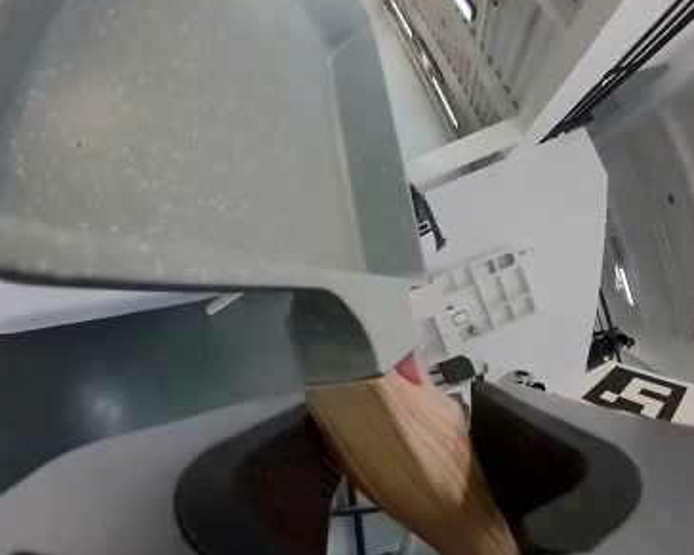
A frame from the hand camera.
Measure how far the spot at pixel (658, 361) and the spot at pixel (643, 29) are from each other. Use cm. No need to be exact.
Estimated: 769 cm.
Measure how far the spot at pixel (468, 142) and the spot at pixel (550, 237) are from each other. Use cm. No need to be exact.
Estimated: 180 cm.
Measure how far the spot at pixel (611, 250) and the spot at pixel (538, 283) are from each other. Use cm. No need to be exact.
Estimated: 516 cm.
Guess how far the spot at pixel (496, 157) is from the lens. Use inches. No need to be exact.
The spot at pixel (496, 157) sits about 132 in away.
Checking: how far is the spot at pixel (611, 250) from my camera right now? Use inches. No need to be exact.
About 225 in from the camera.
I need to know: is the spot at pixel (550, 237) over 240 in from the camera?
No.
